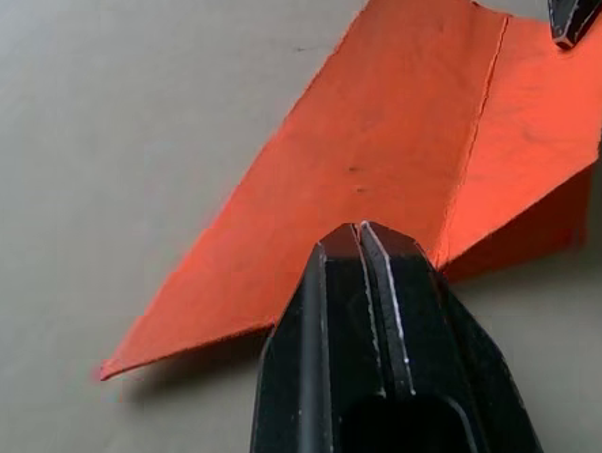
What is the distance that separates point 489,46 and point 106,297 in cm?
12.2

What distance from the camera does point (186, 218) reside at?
0.374ft

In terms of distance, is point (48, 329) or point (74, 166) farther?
point (74, 166)

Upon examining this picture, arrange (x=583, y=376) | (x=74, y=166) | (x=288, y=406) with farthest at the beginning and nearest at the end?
(x=74, y=166), (x=583, y=376), (x=288, y=406)

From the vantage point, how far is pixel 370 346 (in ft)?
0.21

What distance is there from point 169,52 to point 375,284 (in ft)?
0.35

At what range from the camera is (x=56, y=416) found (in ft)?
0.29

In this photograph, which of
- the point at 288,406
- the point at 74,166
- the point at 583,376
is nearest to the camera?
the point at 288,406

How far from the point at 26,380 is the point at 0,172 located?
5.2 cm

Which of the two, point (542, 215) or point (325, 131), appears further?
point (325, 131)

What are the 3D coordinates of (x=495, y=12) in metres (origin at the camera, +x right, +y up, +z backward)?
(0.058, 0.064, -0.156)

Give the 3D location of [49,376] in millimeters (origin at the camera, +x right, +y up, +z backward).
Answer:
(-43, -26, -94)

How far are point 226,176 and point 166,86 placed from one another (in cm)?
3.7

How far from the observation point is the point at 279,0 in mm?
164

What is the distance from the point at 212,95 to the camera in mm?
138

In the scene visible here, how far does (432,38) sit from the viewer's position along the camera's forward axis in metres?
0.15

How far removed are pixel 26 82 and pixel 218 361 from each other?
0.10 meters

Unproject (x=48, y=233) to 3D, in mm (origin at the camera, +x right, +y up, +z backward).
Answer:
(-53, -1, -113)

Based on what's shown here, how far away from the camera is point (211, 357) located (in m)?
0.09

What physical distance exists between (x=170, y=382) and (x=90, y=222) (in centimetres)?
4.2

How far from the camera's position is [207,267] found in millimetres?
105

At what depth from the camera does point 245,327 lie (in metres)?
0.09
